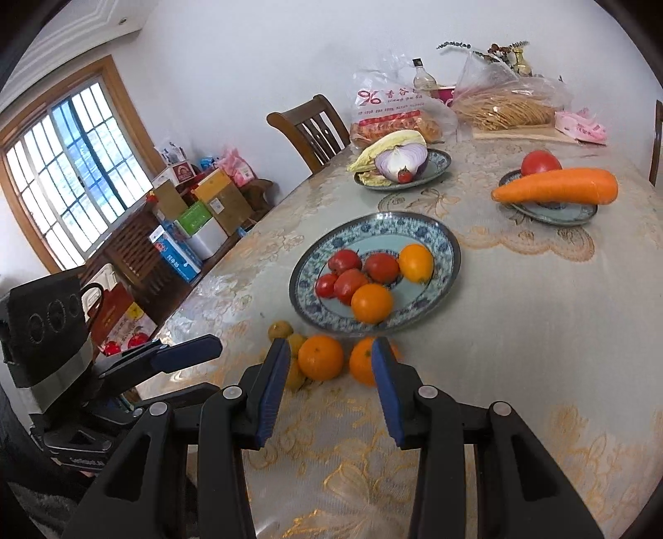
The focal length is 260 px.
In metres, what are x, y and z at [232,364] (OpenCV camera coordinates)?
(-0.105, 0.090, 0.242)

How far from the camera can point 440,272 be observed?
8.57 inches

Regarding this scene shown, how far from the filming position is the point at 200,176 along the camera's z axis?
1.625m

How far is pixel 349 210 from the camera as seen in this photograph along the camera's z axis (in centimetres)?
38.6

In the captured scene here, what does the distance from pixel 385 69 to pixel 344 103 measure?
49.5cm

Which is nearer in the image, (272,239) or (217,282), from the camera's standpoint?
(217,282)

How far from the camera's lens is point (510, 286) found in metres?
0.185

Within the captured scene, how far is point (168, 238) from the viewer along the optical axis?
1.273 metres

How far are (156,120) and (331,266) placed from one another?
7.639ft

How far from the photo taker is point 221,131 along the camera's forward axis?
1507 millimetres

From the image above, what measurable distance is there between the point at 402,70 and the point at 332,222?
2.273ft

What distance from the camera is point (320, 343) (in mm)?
184

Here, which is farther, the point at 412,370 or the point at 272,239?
the point at 272,239

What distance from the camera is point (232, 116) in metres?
1.382

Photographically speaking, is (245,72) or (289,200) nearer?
(289,200)

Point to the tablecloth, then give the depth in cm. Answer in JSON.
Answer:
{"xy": [518, 332], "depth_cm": 15.5}

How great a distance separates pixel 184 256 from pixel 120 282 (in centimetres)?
45.9

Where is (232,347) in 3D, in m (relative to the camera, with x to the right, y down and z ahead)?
(-0.111, 0.076, 0.261)
